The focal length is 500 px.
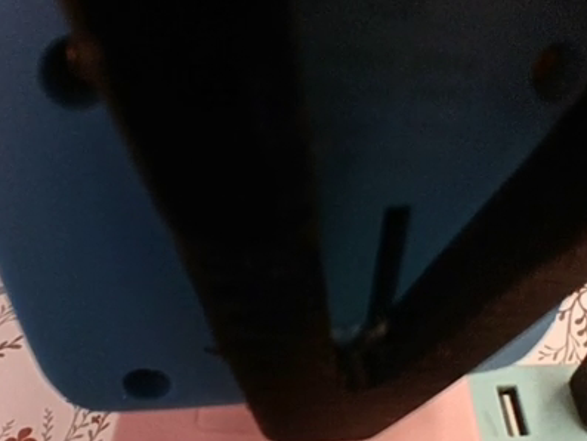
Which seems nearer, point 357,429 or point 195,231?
point 195,231

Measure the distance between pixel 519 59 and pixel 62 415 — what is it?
0.19m

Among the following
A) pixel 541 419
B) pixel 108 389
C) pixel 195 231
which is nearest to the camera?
pixel 195 231

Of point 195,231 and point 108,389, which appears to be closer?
point 195,231

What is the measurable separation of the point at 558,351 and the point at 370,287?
18.9 cm

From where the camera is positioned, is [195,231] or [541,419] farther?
[541,419]

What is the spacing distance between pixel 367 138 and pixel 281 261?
13mm

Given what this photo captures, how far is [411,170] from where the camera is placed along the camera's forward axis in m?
0.04

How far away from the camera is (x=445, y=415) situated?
0.07m

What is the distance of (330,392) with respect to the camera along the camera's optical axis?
0.165 feet

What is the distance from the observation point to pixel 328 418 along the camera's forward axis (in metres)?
0.06

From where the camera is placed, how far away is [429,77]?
0.124 feet

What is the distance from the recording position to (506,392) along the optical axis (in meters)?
0.09

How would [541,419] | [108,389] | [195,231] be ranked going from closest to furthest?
1. [195,231]
2. [108,389]
3. [541,419]

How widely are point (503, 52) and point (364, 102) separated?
0.040ft

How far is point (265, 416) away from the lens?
5.3cm

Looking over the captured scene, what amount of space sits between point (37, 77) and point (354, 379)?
0.04 meters

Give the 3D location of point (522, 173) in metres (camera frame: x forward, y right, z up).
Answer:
(0.042, 0.020, 0.004)

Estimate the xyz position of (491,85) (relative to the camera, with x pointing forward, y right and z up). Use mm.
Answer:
(39, 16, 11)

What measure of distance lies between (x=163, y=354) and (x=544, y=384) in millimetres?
77

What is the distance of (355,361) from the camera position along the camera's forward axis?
0.169 feet

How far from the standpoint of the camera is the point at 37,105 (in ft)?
0.12

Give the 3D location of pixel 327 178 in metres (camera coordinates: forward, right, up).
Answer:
(0.043, 0.003, 0.004)
